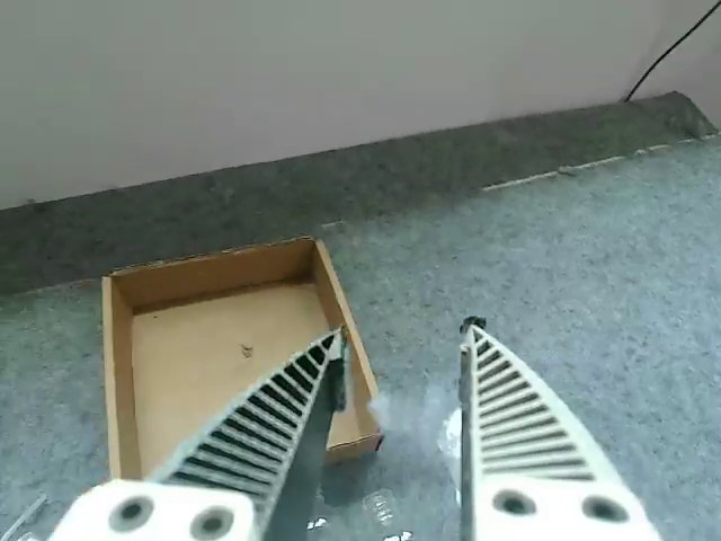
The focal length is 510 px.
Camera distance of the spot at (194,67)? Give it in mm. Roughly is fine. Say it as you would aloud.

four hundred three millimetres

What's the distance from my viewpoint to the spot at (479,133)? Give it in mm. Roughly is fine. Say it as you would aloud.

five hundred sixty millimetres

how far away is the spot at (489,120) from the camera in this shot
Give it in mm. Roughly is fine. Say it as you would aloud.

five hundred seventy-four millimetres

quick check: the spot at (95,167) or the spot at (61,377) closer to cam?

the spot at (61,377)

